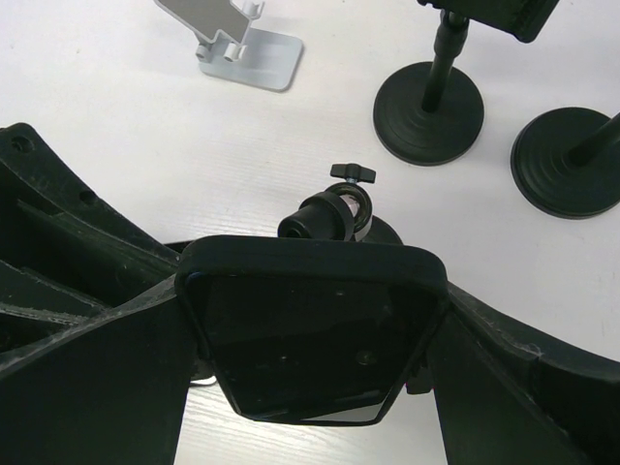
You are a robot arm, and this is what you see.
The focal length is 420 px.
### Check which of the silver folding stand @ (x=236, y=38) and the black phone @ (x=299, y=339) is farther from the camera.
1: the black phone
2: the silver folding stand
2

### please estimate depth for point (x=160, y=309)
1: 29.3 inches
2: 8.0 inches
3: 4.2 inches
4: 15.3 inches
3

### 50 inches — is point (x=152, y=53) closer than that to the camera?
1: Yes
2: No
1

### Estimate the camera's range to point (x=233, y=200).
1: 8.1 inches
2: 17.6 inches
2

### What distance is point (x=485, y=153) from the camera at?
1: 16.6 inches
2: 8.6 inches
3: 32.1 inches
1

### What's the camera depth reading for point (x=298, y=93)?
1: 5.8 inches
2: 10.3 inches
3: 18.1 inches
3

